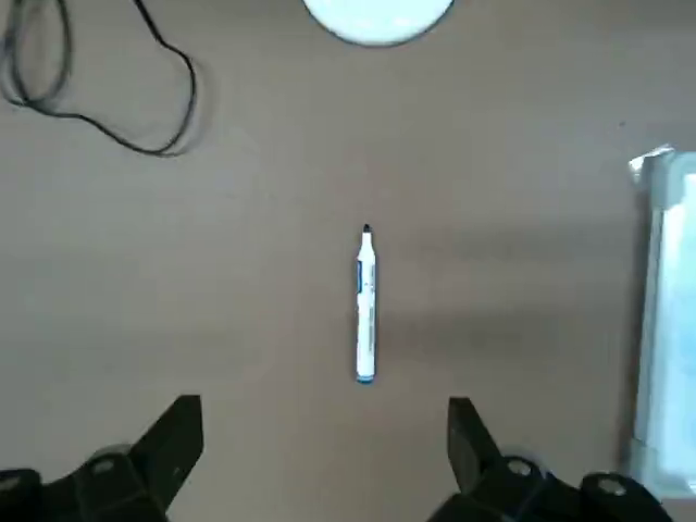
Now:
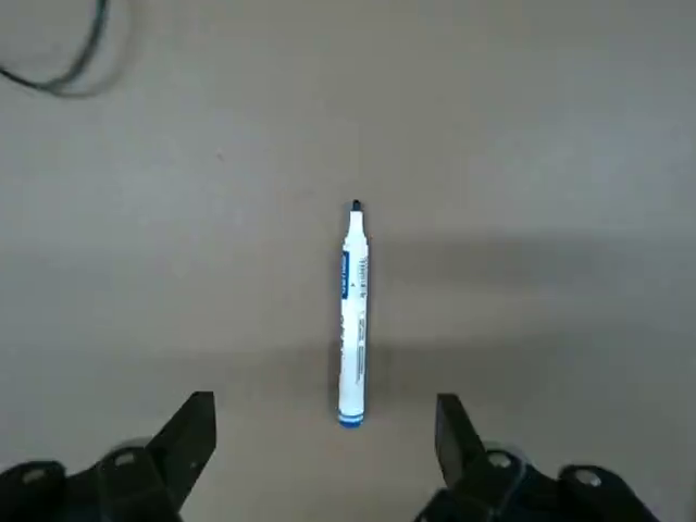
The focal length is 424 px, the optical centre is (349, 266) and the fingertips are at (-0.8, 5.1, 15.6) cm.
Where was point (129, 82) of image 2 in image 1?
[207, 145]
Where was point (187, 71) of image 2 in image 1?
[248, 137]
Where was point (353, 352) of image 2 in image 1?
[366, 331]
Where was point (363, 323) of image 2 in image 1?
[373, 309]
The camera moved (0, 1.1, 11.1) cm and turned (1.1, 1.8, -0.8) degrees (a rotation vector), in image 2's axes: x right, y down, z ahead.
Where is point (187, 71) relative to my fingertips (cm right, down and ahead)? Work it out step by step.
In image 1: (248, 137)
Lens distortion: small
Corrected for the turn = (248, 137) rotated by (-1.1, -1.8, 0.8) degrees = (236, 143)
Parallax in y = 143 - 71 = 72 px
Pixels from centre = 143 - 266 = -123 px
Depth = (focal length * move down - pixels from centre * move ahead) / parallax = (424 * 1.1 - (-123) * 11.1) / 72 = (466.4 - (-1365.3)) / 72 = 1831.7 / 72 = 25.4 cm
Right of the camera ~ -9.8 cm
Down from the camera ~ -11.9 cm
Offset = (right, down, depth) - fingertips = (-9.8, -11.9, 25.4) - (-0.8, 5.1, 15.6) = (-9.0, -17.0, 9.8) cm
If I closed now, would that point be between the fingertips? no
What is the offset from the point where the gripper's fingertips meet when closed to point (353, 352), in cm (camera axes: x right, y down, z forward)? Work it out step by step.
In image 1: (366, 331)
Lens distortion: small
Corrected for the turn = (366, 331) rotated by (-1.1, -1.8, 0.8) degrees = (352, 339)
Parallax in y = 339 - 352 = -13 px
Pixels from centre = 339 - 266 = 73 px
Depth = (focal length * move down - pixels from centre * move ahead) / parallax = (424 * 1.1 - 73 * 11.1) / (-13) = (466.4 - 810.3) / (-13) = -343.9 / (-13) = 26.5 cm
Right of the camera = (x - centre x) * depth / focal length = (353 - 349) * 26.5 / 424 = 0.2 cm
Down from the camera = (y - centre y) * depth / focal length = (352 - 266) * 26.5 / 424 = 5.4 cm
Offset = (right, down, depth) - fingertips = (0.2, 5.4, 26.5) - (-0.8, 5.1, 15.6) = (1.0, 0.3, 10.9) cm
If I closed now, would that point be between the fingertips? no
